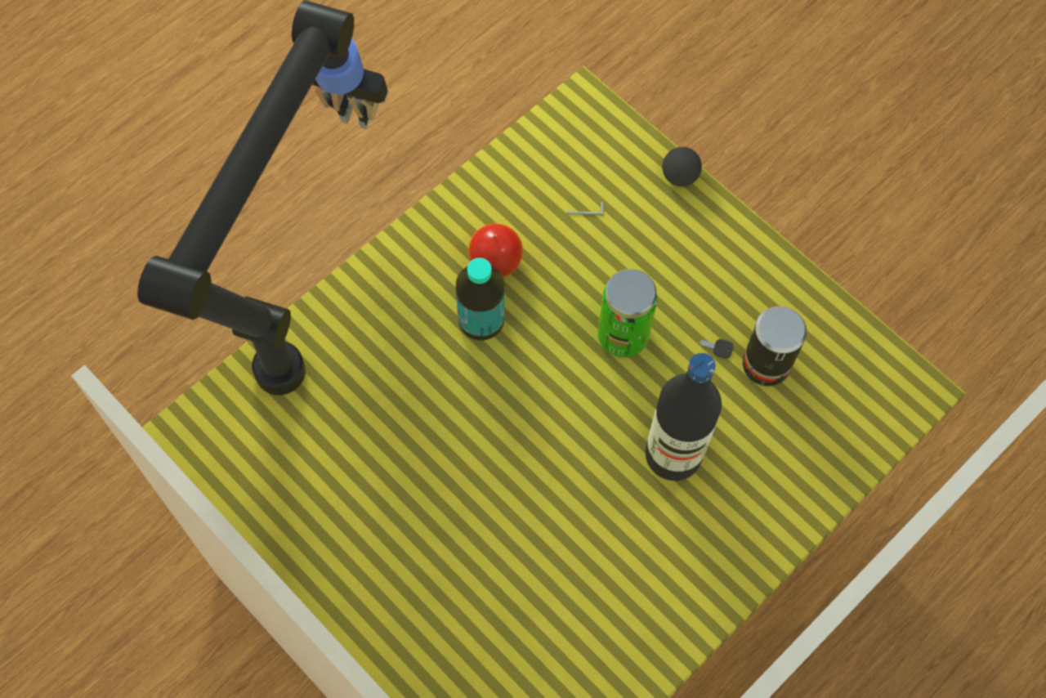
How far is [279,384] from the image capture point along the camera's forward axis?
1881mm

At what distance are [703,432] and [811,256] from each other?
1195 mm

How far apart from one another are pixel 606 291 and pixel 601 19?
1.37 metres

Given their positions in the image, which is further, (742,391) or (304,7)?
(742,391)

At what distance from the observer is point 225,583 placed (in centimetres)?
250.1

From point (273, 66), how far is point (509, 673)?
164.8cm

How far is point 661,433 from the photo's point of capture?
174.9 cm

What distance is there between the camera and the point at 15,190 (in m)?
2.86

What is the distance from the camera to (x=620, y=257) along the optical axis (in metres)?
2.00

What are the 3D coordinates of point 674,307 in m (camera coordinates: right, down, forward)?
(0.210, -0.057, 1.970)

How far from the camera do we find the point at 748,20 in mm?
3040

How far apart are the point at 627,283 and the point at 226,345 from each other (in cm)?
114.0

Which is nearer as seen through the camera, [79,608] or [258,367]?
[258,367]

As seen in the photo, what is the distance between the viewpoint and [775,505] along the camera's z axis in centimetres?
185.7

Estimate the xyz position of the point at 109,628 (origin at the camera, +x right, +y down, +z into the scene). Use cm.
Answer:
(-72.8, 49.3, 250.5)

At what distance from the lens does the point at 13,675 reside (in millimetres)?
2471

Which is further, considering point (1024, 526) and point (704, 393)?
point (1024, 526)

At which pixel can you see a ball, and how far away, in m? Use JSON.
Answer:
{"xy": [681, 166], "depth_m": 1.999}
